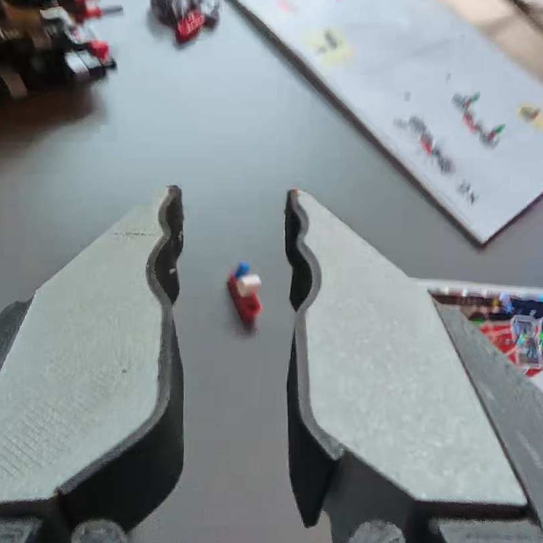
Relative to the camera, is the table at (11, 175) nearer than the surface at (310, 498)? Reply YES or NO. NO
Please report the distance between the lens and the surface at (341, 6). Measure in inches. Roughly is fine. 16
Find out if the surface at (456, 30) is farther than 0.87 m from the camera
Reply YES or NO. NO
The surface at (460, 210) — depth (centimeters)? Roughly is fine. 32
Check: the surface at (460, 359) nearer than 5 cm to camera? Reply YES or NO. NO
